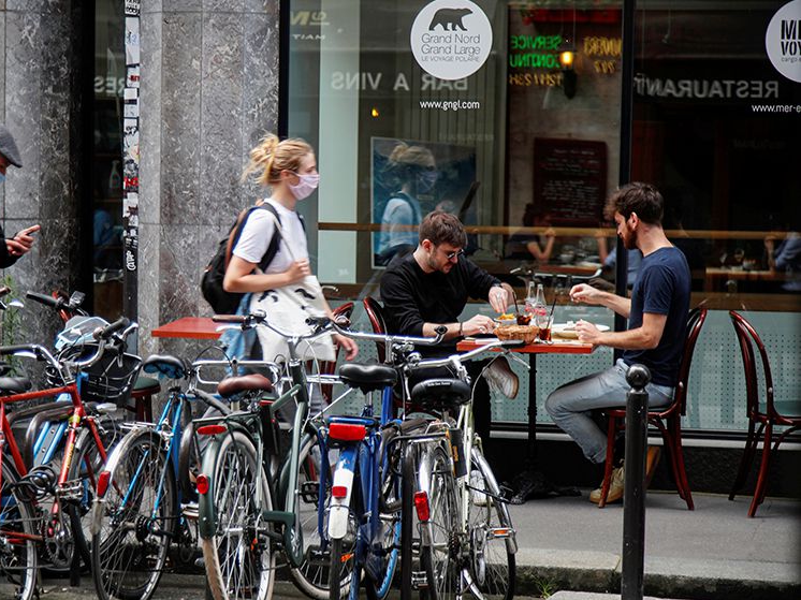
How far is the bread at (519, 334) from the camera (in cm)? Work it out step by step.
Endpoints: (494, 333), (538, 334)
True size ≈ 23.3 cm
Size in the image = √((538 − 494)² + (334 − 333)²) = 44 px
Focal length ≈ 3080 px
Distance = focal length × true size ÷ size in the image = 3080 × 23.3 ÷ 44 = 1631.0 cm
